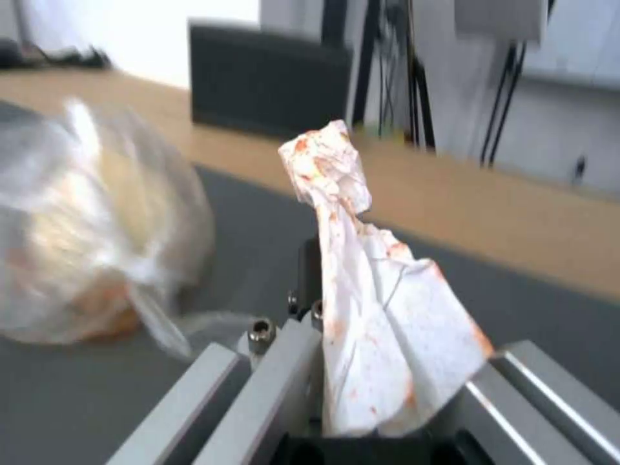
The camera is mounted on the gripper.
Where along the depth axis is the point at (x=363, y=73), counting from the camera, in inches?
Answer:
44.2 inches
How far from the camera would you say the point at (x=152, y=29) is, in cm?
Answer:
57.4 centimetres
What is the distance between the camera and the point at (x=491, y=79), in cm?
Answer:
229.4 centimetres
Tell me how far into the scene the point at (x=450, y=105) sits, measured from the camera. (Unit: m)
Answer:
2.444 metres
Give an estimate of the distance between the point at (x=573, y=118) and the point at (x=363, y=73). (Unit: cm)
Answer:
205.4 centimetres
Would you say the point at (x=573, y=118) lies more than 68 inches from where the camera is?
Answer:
Yes
